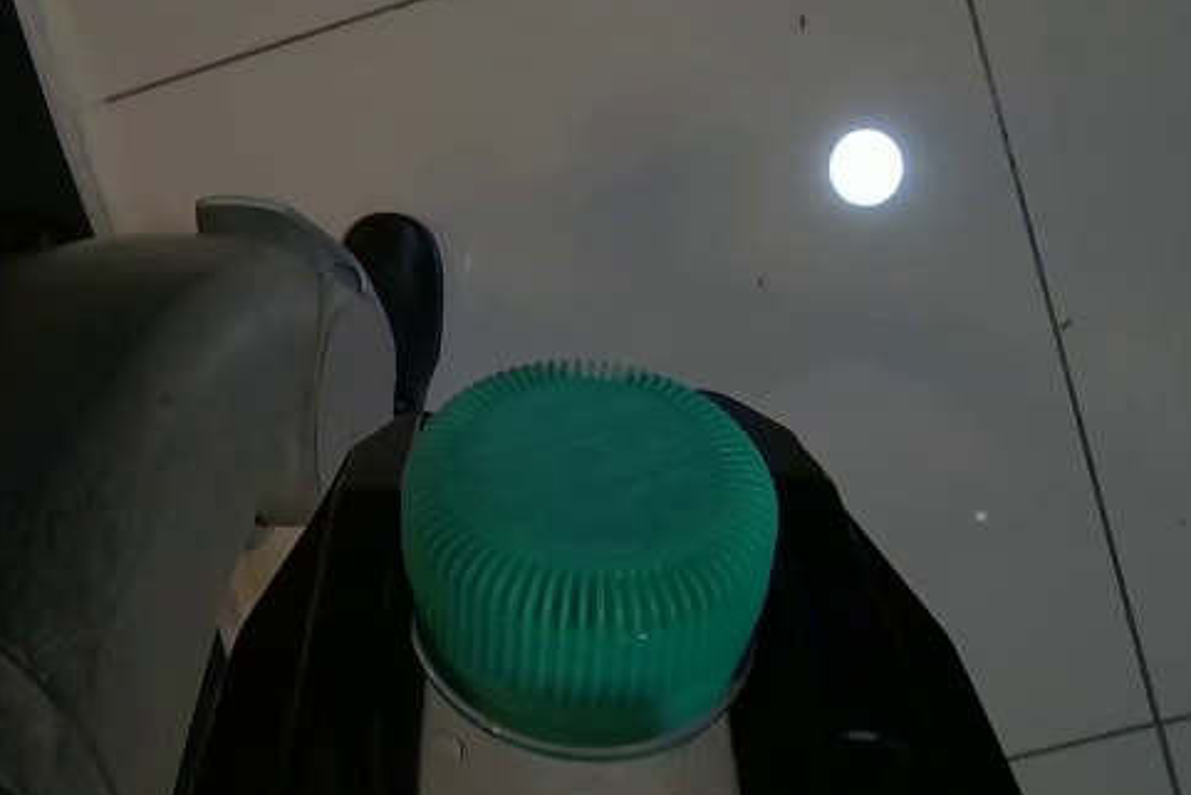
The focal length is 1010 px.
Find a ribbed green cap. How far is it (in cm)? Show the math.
Position in the image: (585, 506)
Opposite edges: (560, 744), (607, 368)
Span in the image = √((607 − 560)² + (744 − 368)²) = 379 px
True span ≈ 2.8 cm
Depth = focal length × true span / span in the image = 1010 × 2.8 / 379 = 7.5 cm
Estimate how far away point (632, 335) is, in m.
0.636
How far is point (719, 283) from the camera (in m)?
0.628
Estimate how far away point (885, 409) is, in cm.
63.1
